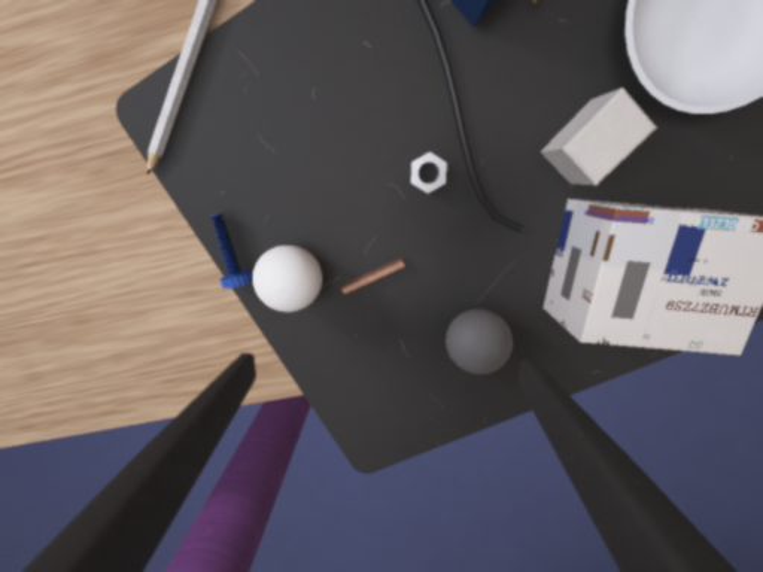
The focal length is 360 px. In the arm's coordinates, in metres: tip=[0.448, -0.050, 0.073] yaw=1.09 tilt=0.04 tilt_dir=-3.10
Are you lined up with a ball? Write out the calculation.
Ball: at (479, 341)
Where the gripper would land: (391, 282)
Offset right in the picture ≈ 0.051 m
Offset up in the picture ≈ -0.023 m
Picture right, in the arm's axes = (cos(yaw), sin(yaw)) = (cos(1.09), sin(1.09)) = (0.462, 0.887)
Picture up, in the arm's axes = (-sin(yaw), cos(yaw)) = (-0.887, 0.462)
Move = offset right · picture right + offset up · picture up = 0.051 · (0.462, 0.887) + (-0.023) · (-0.887, 0.462) = (0.044, 0.035) m
Target = tip + move = (0.448, -0.050) + (0.044, 0.035) = (0.492, -0.015) m
Length of the move = √(0.044² + 0.035²) = 0.056 m
Lined up (within 0.02 m)? 0.056 ≥ 0.02, so no
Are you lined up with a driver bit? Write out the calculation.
Driver bit: at (373, 276)
Where the gripper would land: (391, 282)
Offset right in the picture ≈ -0.011 m
Offset up in the picture ≈ 0.006 m
Picture right, in the arm's axes = (cos(yaw), sin(yaw)) = (cos(1.09), sin(1.09)) = (0.462, 0.887)
Picture up, in the arm's axes = (-sin(yaw), cos(yaw)) = (-0.887, 0.462)
Move = offset right · picture right + offset up · picture up = -0.011 · (0.462, 0.887) + 0.006 · (-0.887, 0.462) = (-0.010, -0.007) m
Target = tip + move = (0.448, -0.050) + (-0.010, -0.007) = (0.438, -0.057) m
Length of the move = √((-0.010)² + (-0.007)²) = 0.012 m
Lined up (within 0.02 m)? 0.012 < 0.02, so yes
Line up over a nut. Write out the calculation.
Nut: at (438, 166)
Where the gripper would land: (391, 282)
Offset right in the picture ≈ 0.026 m
Offset up in the picture ≈ 0.072 m
Picture right, in the arm's axes = (cos(yaw), sin(yaw)) = (cos(1.09), sin(1.09)) = (0.462, 0.887)
Picture up, in the arm's axes = (-sin(yaw), cos(yaw)) = (-0.887, 0.462)
Move = offset right · picture right + offset up · picture up = 0.026 · (0.462, 0.887) + 0.072 · (-0.887, 0.462) = (-0.052, 0.056) m
Target = tip + move = (0.448, -0.050) + (-0.052, 0.056) = (0.396, 0.006) m
Length of the move = √((-0.052)² + 0.056²) = 0.076 m
Lined up before moving (within 0.02 m)? 0.076 ≥ 0.02, so no
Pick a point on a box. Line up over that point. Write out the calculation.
Box: at (657, 276)
Where the gripper would land: (391, 282)
Offset right in the picture ≈ 0.131 m
Offset up in the picture ≈ 0.022 m
Picture right, in the arm's axes = (cos(yaw), sin(yaw)) = (cos(1.09), sin(1.09)) = (0.462, 0.887)
Picture up, in the arm's axes = (-sin(yaw), cos(yaw)) = (-0.887, 0.462)
Move = offset right · picture right + offset up · picture up = 0.131 · (0.462, 0.887) + 0.022 · (-0.887, 0.462) = (0.041, 0.126) m
Target = tip + move = (0.448, -0.050) + (0.041, 0.126) = (0.489, 0.076) m
Length of the move = √(0.041² + 0.126²) = 0.133 m
Lined up before moving (within 0.02 m)? 0.133 ≥ 0.02, so no
